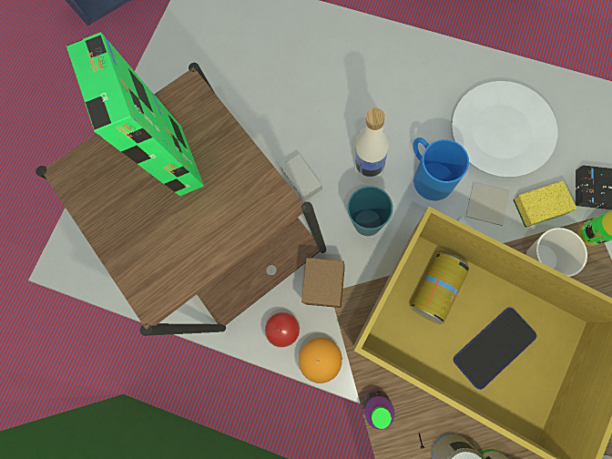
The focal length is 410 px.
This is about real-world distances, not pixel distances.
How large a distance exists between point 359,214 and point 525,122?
1.349ft

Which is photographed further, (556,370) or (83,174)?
(556,370)

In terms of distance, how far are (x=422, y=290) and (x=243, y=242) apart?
14.75 inches

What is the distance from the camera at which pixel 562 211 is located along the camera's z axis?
774 millimetres

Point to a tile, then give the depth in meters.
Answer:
(487, 204), 0.823 meters

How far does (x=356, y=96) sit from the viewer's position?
0.913 meters

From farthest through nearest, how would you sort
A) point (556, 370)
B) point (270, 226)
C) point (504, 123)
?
point (504, 123) > point (556, 370) > point (270, 226)

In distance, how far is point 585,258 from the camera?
70.3 centimetres

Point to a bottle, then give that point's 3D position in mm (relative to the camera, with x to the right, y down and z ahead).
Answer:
[372,147], at (115, -141, 711)

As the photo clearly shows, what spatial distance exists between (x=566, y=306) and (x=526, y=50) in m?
1.297

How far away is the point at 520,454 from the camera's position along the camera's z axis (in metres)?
0.717

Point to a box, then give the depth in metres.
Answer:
(132, 115), 0.389 metres

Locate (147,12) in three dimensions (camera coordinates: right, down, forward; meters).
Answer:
(-0.664, -0.921, 1.823)

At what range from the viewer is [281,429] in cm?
138.8

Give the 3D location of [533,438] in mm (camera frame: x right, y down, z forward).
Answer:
(412, 379, 718)

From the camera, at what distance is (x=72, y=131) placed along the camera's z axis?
5.666 ft

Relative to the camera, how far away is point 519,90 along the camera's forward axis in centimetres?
85.8

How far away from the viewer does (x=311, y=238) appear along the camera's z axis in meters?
0.839

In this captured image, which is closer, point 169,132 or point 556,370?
point 169,132

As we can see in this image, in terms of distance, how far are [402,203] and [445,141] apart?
155mm
